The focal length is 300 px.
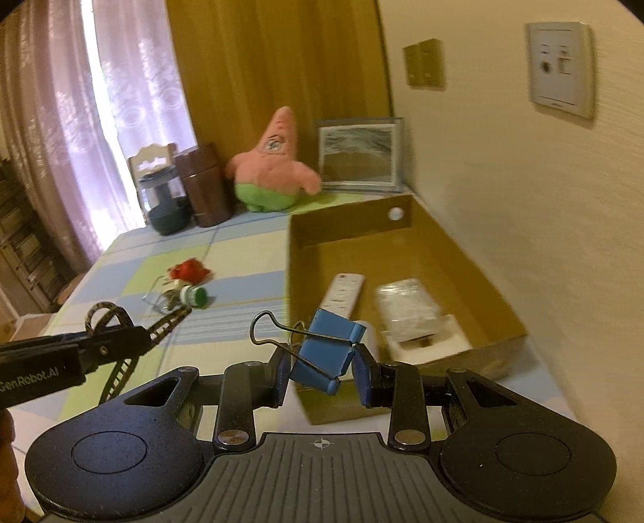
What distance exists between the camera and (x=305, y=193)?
2.364 ft

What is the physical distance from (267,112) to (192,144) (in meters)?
1.033

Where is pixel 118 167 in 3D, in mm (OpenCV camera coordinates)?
(-1176, -643, 1384)

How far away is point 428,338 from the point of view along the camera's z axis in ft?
1.041

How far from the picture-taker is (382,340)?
0.336 meters

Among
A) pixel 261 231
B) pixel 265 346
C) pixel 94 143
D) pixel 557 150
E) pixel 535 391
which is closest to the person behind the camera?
pixel 557 150

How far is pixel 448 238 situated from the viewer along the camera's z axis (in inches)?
14.60

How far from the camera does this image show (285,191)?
2.092 feet

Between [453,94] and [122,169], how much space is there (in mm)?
1740

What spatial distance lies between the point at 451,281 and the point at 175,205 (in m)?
0.652

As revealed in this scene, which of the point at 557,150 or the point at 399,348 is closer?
the point at 557,150

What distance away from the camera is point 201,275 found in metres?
0.496

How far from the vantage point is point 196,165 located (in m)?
0.617

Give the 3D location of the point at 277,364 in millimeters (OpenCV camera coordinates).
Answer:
(-16, 32, 108)

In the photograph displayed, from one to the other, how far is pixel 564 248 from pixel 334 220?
362 mm

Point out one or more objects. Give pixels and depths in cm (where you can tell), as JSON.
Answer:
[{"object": "white remote", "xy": [344, 294], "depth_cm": 38.7}, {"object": "white container", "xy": [443, 346], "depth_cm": 30.6}, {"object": "blue binder clip", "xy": [328, 346], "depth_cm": 13.2}, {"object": "clear plastic packet", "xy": [407, 308]}, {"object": "cardboard box", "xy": [487, 278]}]

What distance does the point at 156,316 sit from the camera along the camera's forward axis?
17.60 inches

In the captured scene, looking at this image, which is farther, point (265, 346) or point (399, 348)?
point (265, 346)
